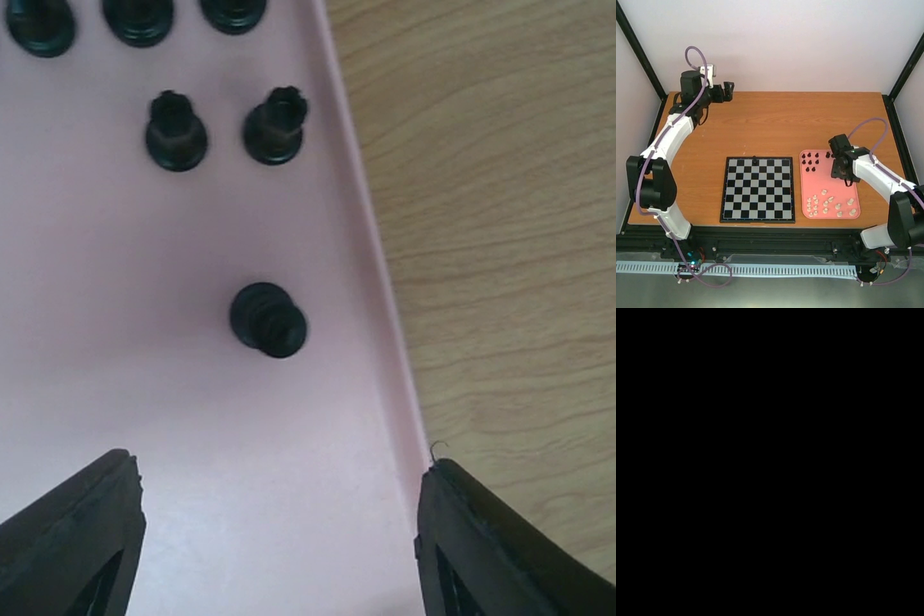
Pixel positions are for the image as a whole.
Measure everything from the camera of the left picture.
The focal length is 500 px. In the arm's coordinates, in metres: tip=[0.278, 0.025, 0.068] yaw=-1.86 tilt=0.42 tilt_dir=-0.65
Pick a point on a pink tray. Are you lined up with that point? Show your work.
Pink tray: at (24, 284)
Going straight down, the gripper lands at: (258, 409)
Error right in the image ≈ -0.065 m
Error up in the image ≈ 0.038 m
Image right, in the arm's axes = (cos(yaw), sin(yaw)) = (cos(-1.86), sin(-1.86)) = (-0.285, -0.958)
Image up, in the arm's axes = (-sin(yaw), cos(yaw)) = (0.958, -0.285)
Move = error right · image right + error up · image up = -0.065 · (-0.285, -0.958) + 0.038 · (0.958, -0.285) = (0.055, 0.051) m
Target = tip + move = (0.278, 0.025) + (0.055, 0.051) = (0.333, 0.076) m
Distance to move = √(0.055² + 0.051²) = 0.075 m
Lined up (within 0.02 m)? 0.075 ≥ 0.02, so no
